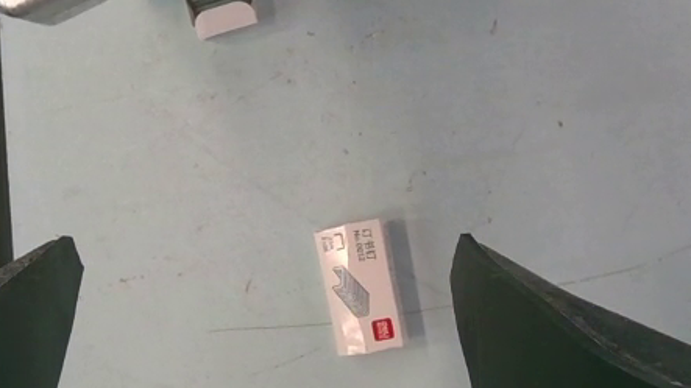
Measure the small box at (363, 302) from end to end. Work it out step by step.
True size ≈ 5.3 cm
Edge pixels: (347, 225), (373, 350)
Apparent size = √((373 − 347)² + (350 − 225)²) = 128 px
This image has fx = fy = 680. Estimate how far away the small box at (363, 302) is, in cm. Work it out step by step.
Depth = focal length × true size / apparent size = 680 × 5.3 / 128 = 28.2 cm
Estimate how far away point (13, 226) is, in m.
0.332
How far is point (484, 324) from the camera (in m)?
0.127
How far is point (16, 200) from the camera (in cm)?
33.3
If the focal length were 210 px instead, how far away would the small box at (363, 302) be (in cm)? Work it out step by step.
Depth = focal length × true size / apparent size = 210 × 5.3 / 128 = 8.7 cm
